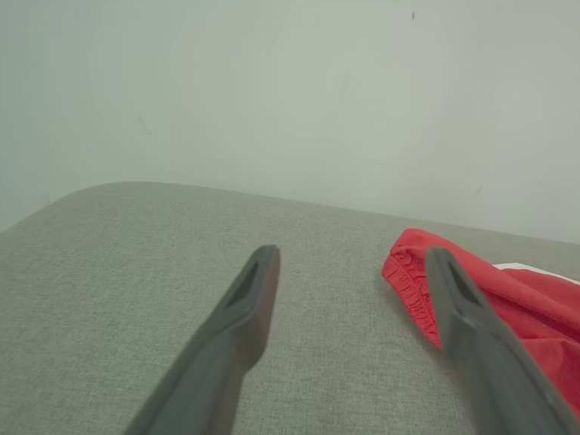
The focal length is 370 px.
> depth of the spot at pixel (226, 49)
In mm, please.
599
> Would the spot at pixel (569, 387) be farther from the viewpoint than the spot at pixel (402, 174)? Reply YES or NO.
NO
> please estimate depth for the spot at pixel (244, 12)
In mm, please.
575
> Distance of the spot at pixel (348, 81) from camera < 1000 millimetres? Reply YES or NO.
YES
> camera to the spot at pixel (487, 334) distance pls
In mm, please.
70
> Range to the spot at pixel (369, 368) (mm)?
233
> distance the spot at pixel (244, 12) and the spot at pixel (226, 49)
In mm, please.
60
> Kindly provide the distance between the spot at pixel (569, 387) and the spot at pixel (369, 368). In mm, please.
122
